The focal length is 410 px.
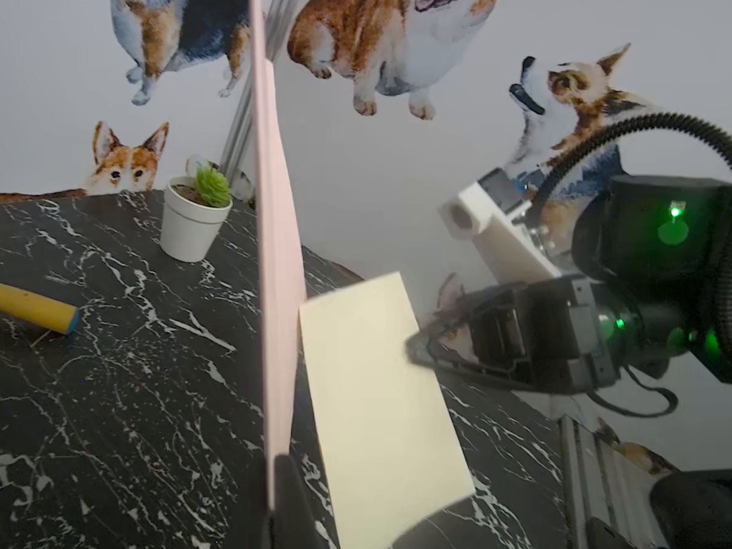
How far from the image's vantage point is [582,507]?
54.7 centimetres

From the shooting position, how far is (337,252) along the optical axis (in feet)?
2.598

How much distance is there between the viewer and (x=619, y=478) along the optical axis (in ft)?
2.114

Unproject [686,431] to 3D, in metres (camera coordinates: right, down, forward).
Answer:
(0.412, 0.193, 0.675)

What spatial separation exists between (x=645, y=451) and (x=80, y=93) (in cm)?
91.4

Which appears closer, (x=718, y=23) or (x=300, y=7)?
(x=718, y=23)

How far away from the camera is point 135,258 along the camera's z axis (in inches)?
18.58

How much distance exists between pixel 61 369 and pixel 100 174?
1.222ft

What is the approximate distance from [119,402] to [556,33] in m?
0.693

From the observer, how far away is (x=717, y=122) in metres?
0.595

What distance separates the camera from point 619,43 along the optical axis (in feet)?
1.982

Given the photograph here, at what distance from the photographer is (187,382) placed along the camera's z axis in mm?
369

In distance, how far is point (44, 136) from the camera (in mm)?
454

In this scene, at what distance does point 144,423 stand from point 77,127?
41.8cm

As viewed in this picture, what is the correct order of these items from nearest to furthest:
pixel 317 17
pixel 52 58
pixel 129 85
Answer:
pixel 52 58 < pixel 129 85 < pixel 317 17

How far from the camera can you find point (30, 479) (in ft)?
0.778

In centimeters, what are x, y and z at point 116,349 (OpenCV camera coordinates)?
(-23.8, 6.8, 35.3)

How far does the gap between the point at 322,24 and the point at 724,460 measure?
0.835m

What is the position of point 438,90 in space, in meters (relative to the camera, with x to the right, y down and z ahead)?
(0.108, -0.276, 0.680)

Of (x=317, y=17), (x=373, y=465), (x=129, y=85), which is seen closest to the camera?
(x=373, y=465)

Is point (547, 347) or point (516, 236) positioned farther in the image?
point (516, 236)

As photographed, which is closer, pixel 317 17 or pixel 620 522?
pixel 620 522

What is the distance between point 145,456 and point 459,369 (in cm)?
23.9
